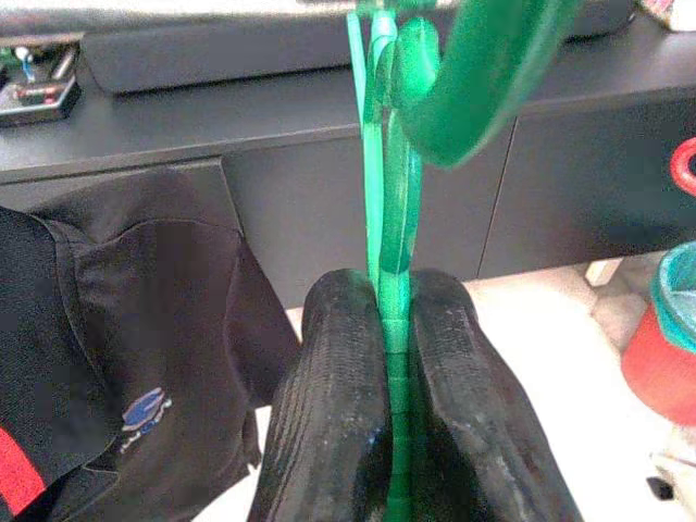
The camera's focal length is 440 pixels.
Q1. Length of the straight line joining the spot at (481, 375) and the spot at (633, 445)?
A: 60.7 in
B: 37.5 in
C: 23.2 in
D: 98.2 in
A1. B: 37.5 in

Q2. When you look at this picture and think about how far things are from the camera, which would you say is nearer, the spot at (481, 375) or the spot at (120, 290)?
A: the spot at (481, 375)
B: the spot at (120, 290)
A2. A: the spot at (481, 375)

Q3. What distance separates the spot at (120, 290) from the spot at (275, 166)?
A: 18.8 in
B: 13.0 in
A3. B: 13.0 in

Q4. What is the distance between the spot at (558, 359) and the spot at (302, 214), measured point to point?
A: 54.4 in
B: 79.1 in
C: 37.4 in
D: 25.7 in
A4. D: 25.7 in

Q5. The spot at (558, 359) is how far from the camera?
A: 55.2 in
B: 36.5 in
A5. B: 36.5 in

Q6. Depth estimate for the spot at (275, 166), please.
A: 14.0 in
B: 21.4 in
A6. B: 21.4 in

Q7. the depth at the spot at (633, 445)?
A: 60.4 in
B: 31.9 in
A7. B: 31.9 in

Q8. Between the spot at (302, 214) and the spot at (601, 388), which is nearer the lens?
A: the spot at (302, 214)
B: the spot at (601, 388)
A8. A: the spot at (302, 214)

